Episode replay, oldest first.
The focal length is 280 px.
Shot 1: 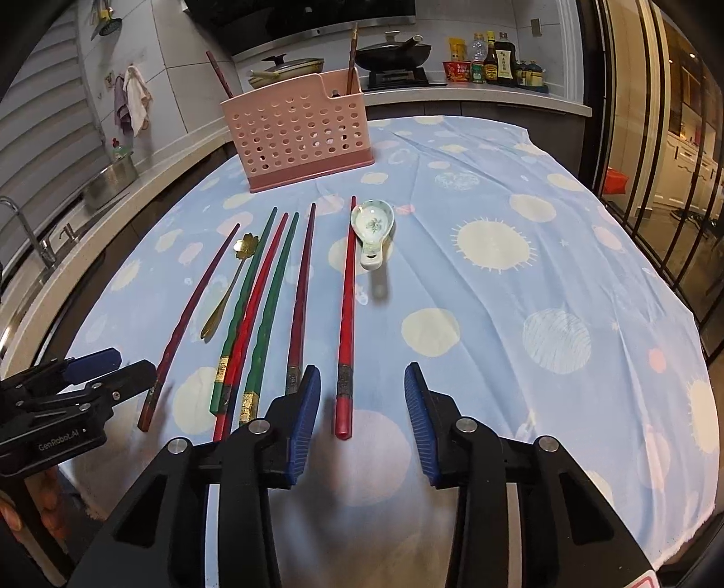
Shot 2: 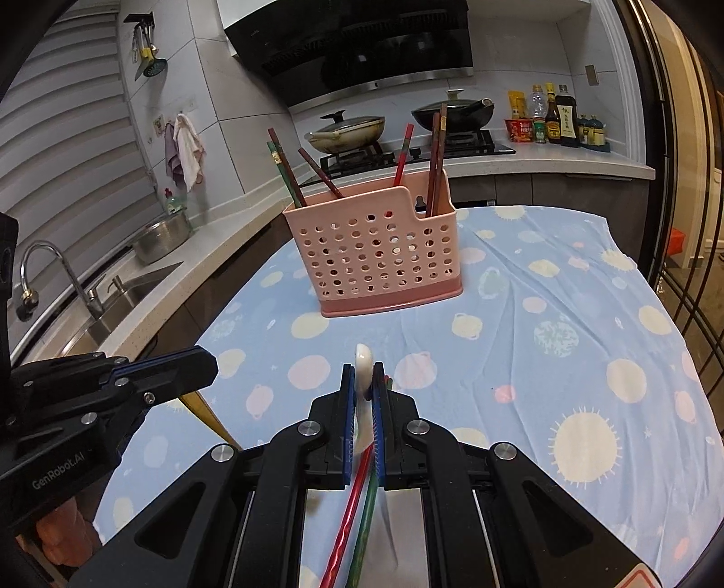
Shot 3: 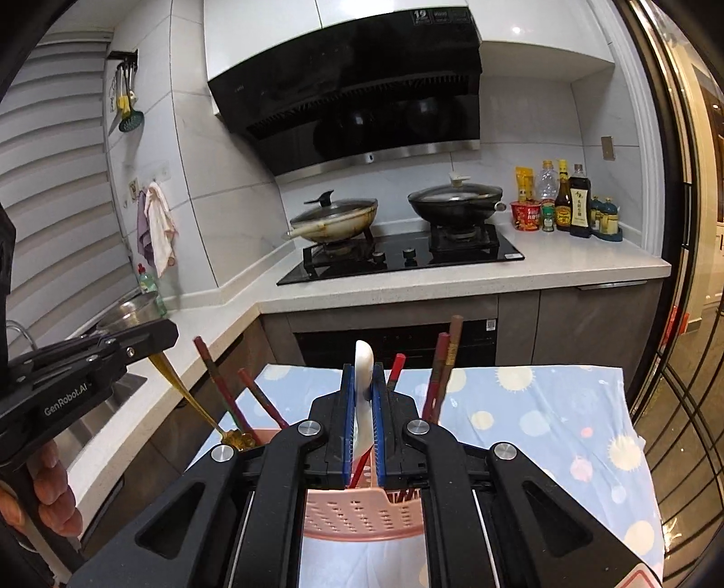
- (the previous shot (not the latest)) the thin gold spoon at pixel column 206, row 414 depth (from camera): 4.7 inches
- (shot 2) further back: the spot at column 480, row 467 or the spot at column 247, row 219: the spot at column 247, row 219
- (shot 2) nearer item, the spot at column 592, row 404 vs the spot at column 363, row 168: the spot at column 592, row 404
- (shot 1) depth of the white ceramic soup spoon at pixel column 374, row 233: 9.1 inches
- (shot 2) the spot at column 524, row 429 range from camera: 7.1 inches
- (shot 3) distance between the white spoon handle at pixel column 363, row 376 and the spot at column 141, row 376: 27.2 inches
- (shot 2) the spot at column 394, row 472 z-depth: 2.6 inches
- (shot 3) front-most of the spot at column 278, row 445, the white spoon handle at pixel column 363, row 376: the spot at column 278, row 445
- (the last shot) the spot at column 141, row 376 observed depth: 20.1 inches
